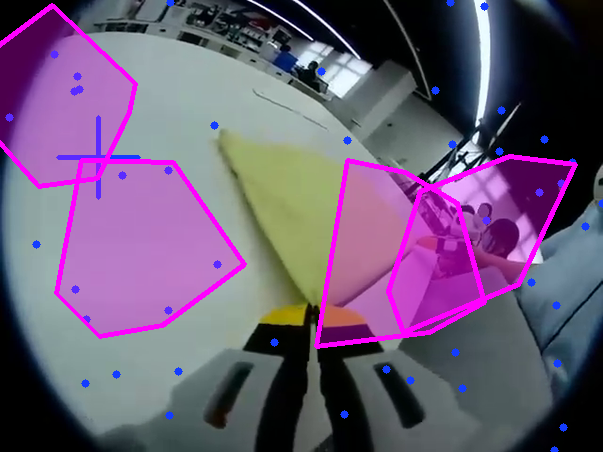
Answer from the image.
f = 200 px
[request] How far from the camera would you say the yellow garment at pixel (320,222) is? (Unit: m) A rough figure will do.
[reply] 0.2 m
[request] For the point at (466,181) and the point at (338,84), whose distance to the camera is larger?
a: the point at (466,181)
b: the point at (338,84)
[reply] b
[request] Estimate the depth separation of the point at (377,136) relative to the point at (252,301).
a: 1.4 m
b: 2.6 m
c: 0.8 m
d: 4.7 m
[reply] d
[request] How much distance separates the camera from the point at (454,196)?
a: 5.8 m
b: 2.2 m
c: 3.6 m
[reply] c
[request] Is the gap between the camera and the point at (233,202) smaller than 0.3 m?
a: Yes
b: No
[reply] a
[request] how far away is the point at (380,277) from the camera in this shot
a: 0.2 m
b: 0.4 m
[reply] a
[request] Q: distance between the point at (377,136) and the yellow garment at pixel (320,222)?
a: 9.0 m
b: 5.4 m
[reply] b
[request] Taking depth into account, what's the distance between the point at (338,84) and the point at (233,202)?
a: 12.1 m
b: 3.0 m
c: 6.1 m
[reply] c
